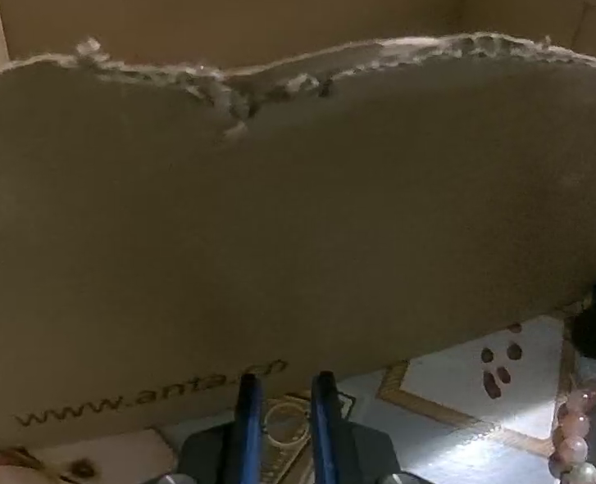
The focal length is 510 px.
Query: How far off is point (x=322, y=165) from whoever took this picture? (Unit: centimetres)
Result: ~8 centimetres
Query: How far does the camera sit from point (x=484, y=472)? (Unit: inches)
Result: ~5 inches
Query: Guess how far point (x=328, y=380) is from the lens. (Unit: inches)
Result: ~5 inches
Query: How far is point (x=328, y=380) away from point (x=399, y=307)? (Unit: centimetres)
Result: ~3 centimetres
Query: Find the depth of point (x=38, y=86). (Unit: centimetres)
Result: ~6 centimetres
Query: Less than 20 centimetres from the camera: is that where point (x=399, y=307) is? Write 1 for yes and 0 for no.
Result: 1
